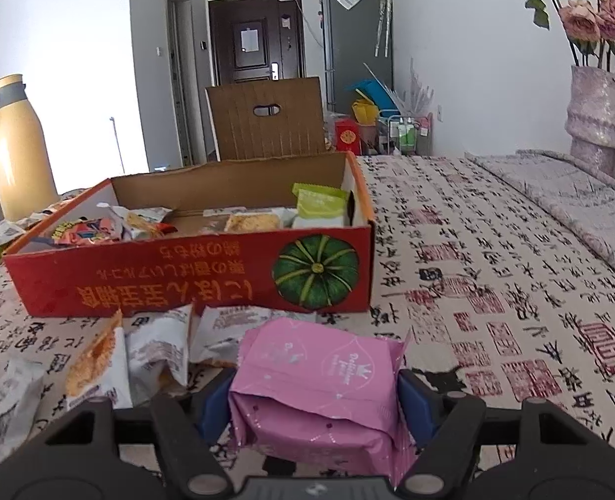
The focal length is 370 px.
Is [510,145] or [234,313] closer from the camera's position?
[234,313]

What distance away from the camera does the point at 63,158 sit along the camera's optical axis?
2.538m

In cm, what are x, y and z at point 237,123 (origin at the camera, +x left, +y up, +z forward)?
(23.2, 42.4, 117.0)

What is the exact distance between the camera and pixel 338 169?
435 millimetres

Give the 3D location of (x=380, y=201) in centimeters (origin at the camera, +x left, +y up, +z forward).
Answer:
(-9.4, 6.4, 47.2)

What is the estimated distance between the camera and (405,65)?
235.4cm

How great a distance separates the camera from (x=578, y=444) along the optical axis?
5.5 centimetres

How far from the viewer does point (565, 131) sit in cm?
76.6

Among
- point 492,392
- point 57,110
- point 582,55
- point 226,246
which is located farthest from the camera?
point 57,110

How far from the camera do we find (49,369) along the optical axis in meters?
0.219

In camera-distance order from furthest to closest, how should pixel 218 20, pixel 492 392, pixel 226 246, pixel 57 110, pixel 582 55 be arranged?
pixel 218 20, pixel 57 110, pixel 582 55, pixel 226 246, pixel 492 392

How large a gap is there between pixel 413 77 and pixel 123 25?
2121mm

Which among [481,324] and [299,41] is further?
[299,41]

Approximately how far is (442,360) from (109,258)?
0.240 meters

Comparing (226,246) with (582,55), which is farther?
(582,55)

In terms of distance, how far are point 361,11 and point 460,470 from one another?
3.197 metres

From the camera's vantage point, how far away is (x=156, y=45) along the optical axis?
2.675m

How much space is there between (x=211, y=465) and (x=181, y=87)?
4.051 metres

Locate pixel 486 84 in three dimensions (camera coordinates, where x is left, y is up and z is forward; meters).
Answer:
(-0.675, 0.657, 1.198)

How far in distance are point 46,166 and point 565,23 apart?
97.7 centimetres

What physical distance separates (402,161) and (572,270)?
427 mm

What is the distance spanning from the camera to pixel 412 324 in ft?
0.810

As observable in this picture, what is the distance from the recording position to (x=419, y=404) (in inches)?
3.89
